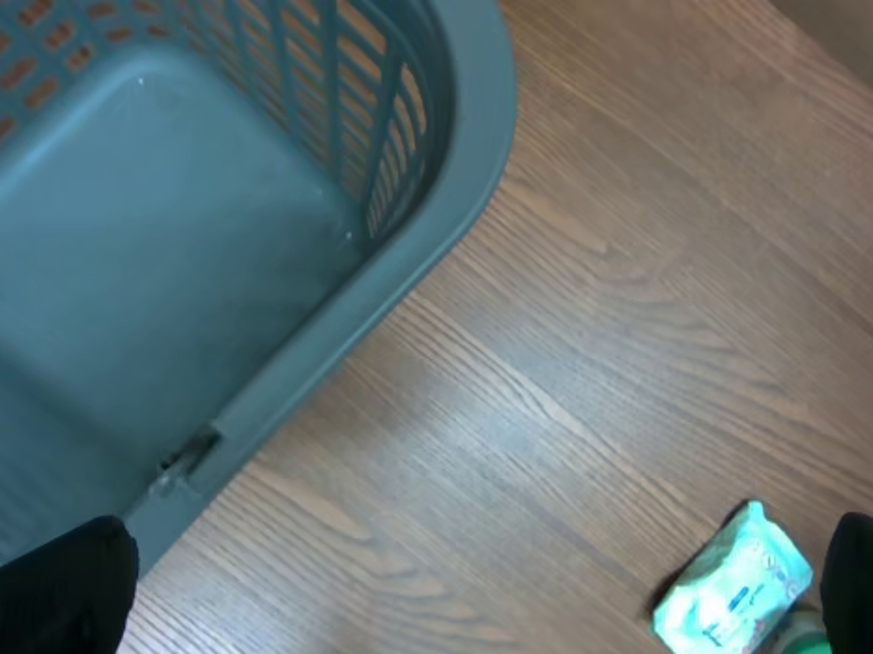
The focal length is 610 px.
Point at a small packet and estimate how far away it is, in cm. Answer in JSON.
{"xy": [744, 580], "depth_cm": 44.9}
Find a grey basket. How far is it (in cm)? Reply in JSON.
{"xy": [176, 178], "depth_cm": 43.6}
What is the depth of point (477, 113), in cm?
18.6
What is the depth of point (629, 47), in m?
0.490
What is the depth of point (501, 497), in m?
0.458
